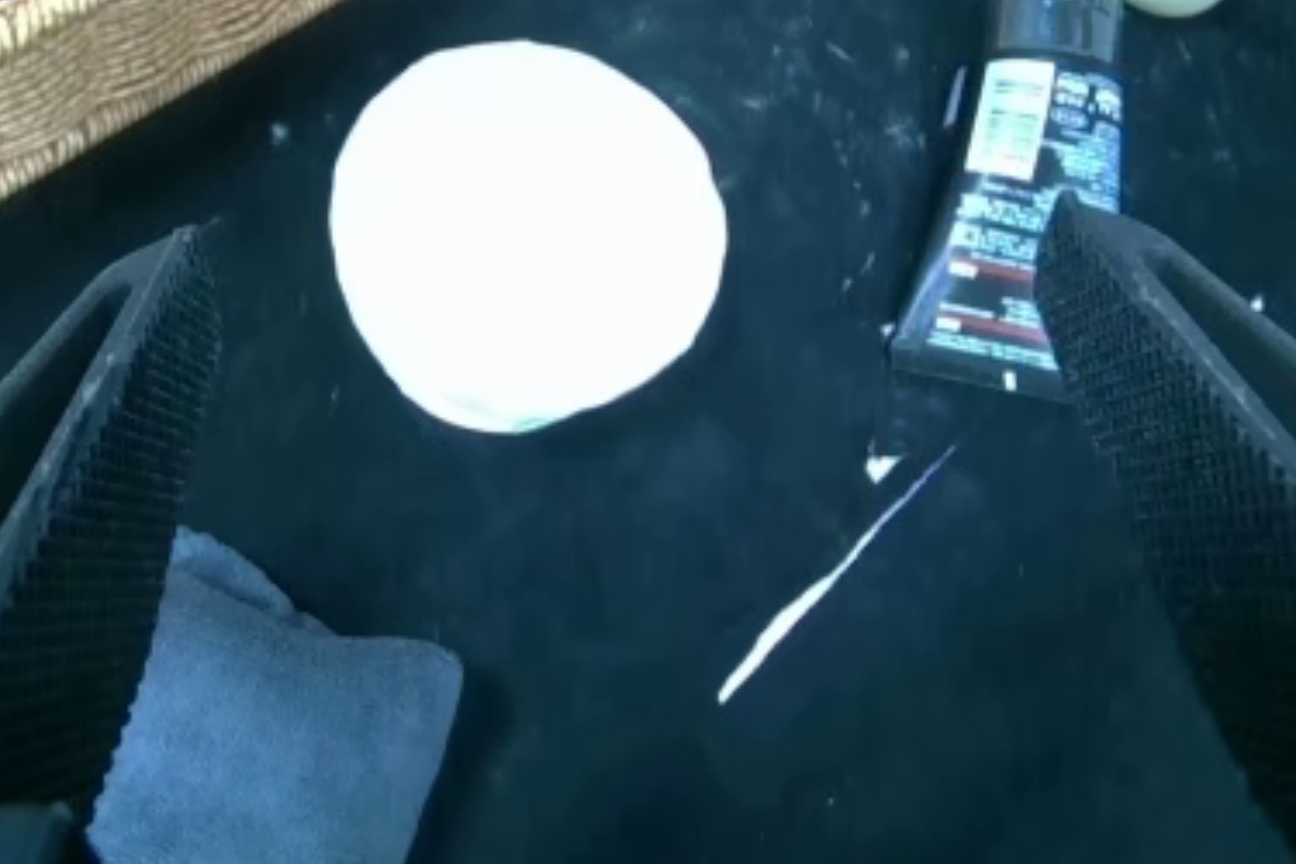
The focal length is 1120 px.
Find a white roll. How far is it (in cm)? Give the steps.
Pixel: (530, 212)
Edges: (342, 293), (706, 160)
Apparent size = sqrt((706 - 342)**2 + (293 - 160)**2) = 388 px
True size ~ 10.5 cm
Depth = focal length * true size / apparent size = 1120 * 10.5 / 388 = 30.3 cm
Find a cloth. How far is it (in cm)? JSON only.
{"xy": [285, 744], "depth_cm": 23.0}
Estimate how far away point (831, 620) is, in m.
0.307
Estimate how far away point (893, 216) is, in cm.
35.7
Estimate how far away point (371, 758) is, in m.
0.236
